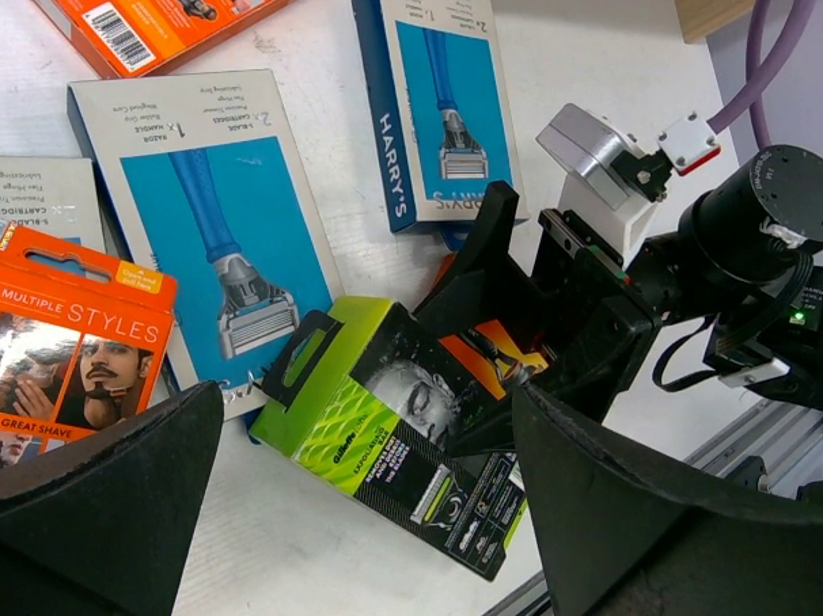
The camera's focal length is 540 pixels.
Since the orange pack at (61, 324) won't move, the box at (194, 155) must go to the left in the image to meet it.
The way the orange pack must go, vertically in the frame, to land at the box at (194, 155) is up.
